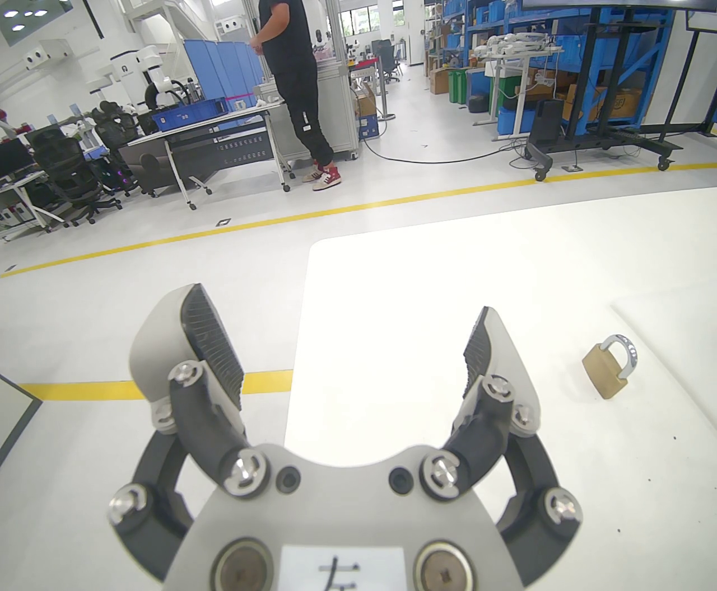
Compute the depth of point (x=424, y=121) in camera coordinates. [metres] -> The camera is 3.77 m from point (x=424, y=121).
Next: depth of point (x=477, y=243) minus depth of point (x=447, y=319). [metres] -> About 0.09 m.
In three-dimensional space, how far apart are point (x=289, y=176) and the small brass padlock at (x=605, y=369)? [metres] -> The distance is about 3.07 m.
